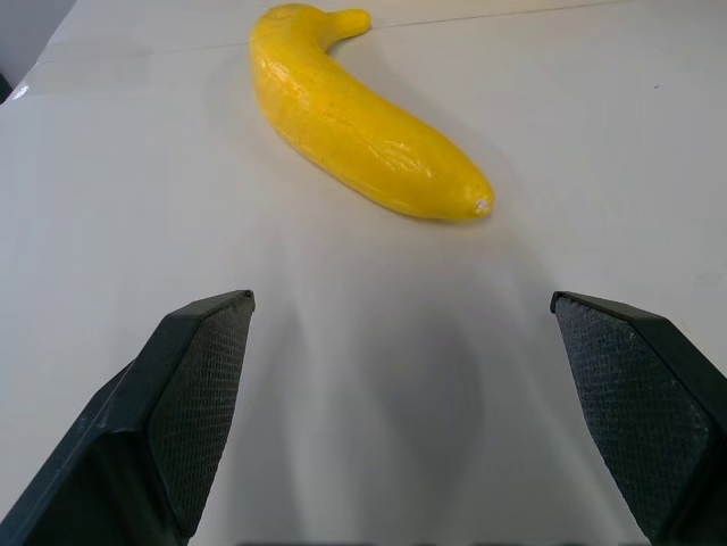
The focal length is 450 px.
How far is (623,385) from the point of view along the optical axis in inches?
2.97

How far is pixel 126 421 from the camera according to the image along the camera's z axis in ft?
0.19

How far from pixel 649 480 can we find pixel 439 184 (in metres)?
0.10

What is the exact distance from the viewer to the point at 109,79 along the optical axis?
0.23 meters

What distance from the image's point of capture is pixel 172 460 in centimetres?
6.3

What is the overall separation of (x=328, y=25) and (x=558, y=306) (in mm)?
184

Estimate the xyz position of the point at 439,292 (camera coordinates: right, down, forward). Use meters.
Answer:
(0.022, 0.005, 0.131)

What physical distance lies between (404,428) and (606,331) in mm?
52

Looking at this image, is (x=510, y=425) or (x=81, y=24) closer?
(x=510, y=425)

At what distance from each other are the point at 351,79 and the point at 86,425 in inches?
5.68

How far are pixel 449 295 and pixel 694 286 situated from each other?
0.07 meters

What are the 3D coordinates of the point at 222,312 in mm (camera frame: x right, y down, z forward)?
(-27, 7, 84)

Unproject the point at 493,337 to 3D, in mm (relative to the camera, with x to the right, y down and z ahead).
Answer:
(35, 17, 121)

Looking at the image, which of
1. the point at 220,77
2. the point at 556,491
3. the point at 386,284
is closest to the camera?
the point at 556,491

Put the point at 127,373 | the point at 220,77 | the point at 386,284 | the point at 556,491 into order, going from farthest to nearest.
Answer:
the point at 220,77 > the point at 386,284 > the point at 556,491 > the point at 127,373

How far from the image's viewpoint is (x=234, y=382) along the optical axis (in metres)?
0.09

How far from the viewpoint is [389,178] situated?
14.8 centimetres

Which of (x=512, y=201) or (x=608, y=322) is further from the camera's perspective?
(x=512, y=201)

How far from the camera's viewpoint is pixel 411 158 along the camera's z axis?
14.3cm

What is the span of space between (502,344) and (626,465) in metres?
0.05

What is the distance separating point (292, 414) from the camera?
112mm

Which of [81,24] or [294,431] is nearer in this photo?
[294,431]

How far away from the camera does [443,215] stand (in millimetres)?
147
